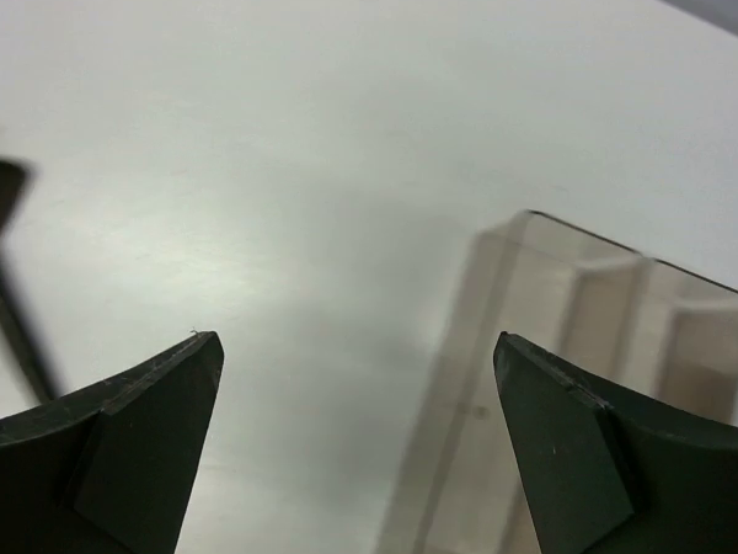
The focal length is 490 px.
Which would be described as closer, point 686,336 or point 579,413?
point 579,413

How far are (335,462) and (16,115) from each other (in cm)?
27.2

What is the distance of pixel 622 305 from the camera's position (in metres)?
0.33

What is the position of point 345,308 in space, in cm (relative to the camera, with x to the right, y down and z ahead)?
(-1.5, 1.9, 29.6)

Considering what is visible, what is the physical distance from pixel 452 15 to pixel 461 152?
0.10 m

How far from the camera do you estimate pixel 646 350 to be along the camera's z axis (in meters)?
0.33

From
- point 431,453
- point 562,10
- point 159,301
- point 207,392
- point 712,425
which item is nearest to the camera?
point 712,425

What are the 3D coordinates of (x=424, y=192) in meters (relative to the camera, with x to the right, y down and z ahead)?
(0.036, -0.054, 0.311)

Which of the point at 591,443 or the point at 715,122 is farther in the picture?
the point at 715,122

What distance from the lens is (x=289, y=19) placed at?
11.90 inches

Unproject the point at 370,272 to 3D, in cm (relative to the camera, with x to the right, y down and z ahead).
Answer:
(0.1, -0.3, 30.1)

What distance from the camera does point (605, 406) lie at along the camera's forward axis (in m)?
0.09

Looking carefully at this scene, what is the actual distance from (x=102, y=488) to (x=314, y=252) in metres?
0.22

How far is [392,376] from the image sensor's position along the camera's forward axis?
29.8 centimetres

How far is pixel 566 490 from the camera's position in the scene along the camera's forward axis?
9.8cm

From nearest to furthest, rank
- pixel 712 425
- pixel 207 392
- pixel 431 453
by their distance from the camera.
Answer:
1. pixel 712 425
2. pixel 207 392
3. pixel 431 453

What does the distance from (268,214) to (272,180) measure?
0.02 metres

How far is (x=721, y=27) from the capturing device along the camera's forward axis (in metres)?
0.37

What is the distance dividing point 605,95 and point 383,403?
0.26 metres

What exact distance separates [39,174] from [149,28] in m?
0.11

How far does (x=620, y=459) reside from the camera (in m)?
0.08

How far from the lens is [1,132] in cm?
26.4

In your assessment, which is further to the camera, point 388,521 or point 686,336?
point 686,336
